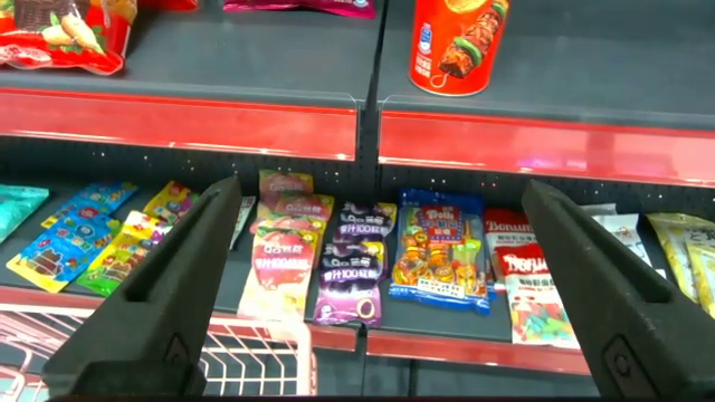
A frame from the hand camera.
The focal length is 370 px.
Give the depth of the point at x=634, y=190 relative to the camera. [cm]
About 72.5 centimetres
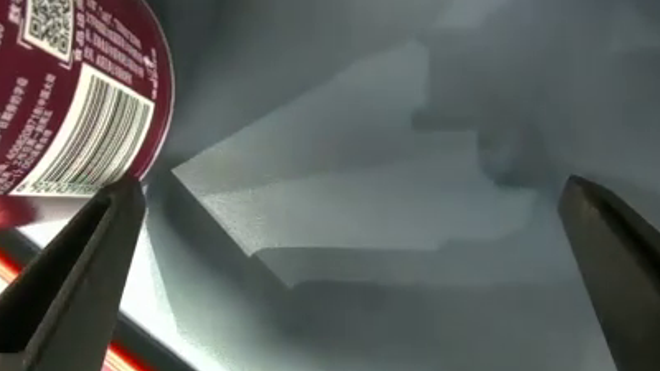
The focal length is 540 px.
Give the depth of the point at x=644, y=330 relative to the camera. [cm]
About 9.4 centimetres
